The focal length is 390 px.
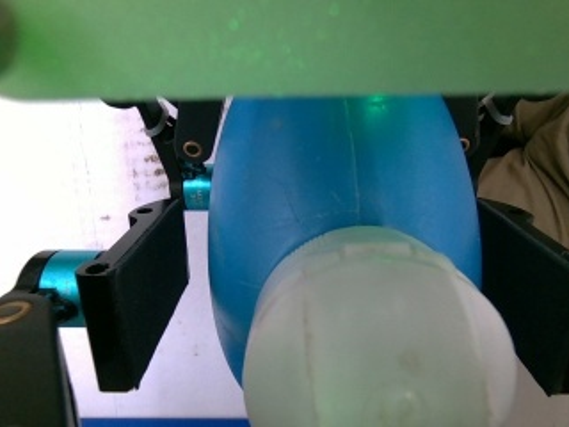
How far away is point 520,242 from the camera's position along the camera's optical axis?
0.268 ft

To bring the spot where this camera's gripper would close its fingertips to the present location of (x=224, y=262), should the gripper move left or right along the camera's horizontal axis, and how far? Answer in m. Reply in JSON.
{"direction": "left", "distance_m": 0.023}

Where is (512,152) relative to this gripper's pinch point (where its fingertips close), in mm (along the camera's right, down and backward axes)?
(277, -85, -367)

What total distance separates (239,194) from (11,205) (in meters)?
0.33

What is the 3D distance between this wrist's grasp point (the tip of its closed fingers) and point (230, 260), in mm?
44

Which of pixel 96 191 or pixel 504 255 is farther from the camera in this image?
pixel 96 191

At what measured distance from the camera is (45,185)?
321 mm

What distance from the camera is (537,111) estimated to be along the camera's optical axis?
435mm

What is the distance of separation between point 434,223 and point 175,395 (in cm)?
34.3

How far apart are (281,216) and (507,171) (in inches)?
18.73

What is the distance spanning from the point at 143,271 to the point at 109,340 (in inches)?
0.60

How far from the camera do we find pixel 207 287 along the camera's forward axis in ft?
1.08

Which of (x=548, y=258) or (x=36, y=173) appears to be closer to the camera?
(x=548, y=258)

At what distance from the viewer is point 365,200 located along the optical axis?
2.74 inches

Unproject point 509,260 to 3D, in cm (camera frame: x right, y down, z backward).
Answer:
(5.0, 1.0, -8.4)

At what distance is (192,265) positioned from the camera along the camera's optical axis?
12.83 inches

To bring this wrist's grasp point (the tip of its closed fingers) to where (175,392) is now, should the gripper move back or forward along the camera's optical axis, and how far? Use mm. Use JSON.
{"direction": "forward", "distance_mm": 233}

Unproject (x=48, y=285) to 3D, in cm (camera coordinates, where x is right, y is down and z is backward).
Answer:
(-4.7, 1.4, -7.7)

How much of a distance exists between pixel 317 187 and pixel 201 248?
0.876 feet

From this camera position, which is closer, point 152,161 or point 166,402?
point 152,161

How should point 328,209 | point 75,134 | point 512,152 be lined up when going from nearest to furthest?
point 328,209 < point 75,134 < point 512,152

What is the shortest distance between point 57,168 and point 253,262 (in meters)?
0.31

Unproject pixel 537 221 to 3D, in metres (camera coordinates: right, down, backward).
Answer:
(0.290, 0.009, -0.434)

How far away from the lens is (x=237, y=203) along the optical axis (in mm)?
75

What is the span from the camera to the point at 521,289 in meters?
0.08

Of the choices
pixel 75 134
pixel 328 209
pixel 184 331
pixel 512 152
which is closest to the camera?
pixel 328 209

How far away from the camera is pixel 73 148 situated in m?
0.32
